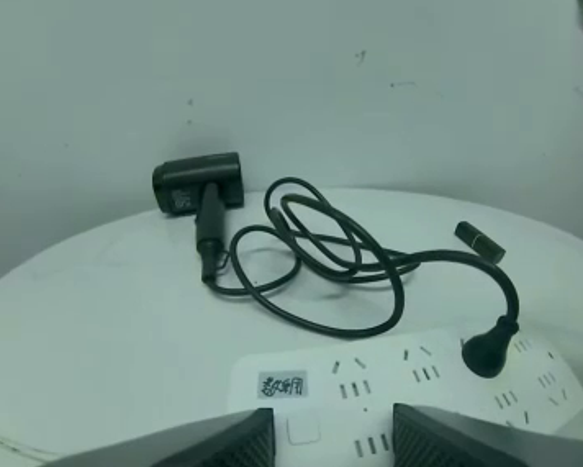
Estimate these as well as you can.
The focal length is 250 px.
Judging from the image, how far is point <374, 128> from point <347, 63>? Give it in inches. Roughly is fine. Approximately 4 inches.
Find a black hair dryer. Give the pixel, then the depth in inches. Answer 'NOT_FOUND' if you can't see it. <197, 185>, 13 inches
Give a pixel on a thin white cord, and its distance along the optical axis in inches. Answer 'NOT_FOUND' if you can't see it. NOT_FOUND
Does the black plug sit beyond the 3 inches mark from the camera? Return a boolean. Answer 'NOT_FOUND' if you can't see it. True
